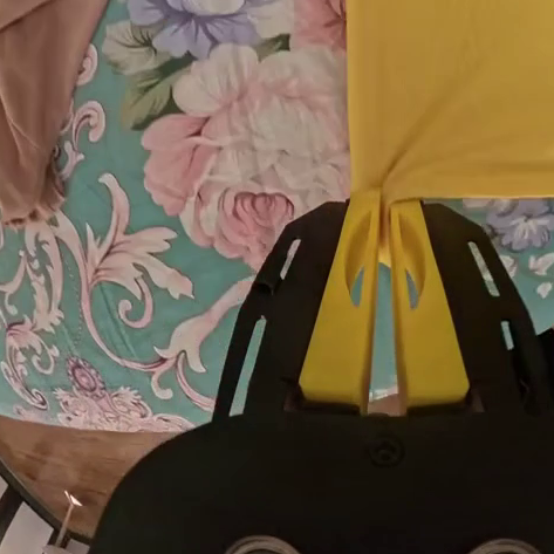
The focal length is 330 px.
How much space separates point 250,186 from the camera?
0.802 ft

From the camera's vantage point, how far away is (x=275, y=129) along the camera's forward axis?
226 millimetres

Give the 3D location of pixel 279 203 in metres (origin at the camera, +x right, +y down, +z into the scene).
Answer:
(0.001, -0.054, 0.245)

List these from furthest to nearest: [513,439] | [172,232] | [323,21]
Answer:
[172,232], [323,21], [513,439]

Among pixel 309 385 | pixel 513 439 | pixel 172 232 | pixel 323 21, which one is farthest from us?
pixel 172 232

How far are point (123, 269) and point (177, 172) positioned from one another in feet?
0.345

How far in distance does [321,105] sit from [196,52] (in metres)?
0.109

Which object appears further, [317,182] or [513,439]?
[317,182]

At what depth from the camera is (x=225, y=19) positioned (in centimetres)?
20.4

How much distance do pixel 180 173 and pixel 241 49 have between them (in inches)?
4.12

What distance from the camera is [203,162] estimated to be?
0.246 m

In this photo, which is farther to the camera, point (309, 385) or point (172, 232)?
point (172, 232)

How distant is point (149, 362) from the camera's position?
33.2cm

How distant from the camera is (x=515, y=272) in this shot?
20.1 centimetres

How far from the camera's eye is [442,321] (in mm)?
73

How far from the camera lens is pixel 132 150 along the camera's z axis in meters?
0.256

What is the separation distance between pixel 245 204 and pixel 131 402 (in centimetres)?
26.9

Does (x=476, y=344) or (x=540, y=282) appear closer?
(x=476, y=344)

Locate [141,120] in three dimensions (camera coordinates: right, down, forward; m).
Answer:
(-0.118, -0.116, 0.246)

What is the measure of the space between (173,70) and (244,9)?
0.235 feet

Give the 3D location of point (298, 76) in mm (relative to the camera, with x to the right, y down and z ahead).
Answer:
(7, -141, 209)

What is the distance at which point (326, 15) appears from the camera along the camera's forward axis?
0.618 feet

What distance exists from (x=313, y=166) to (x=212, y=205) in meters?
0.084
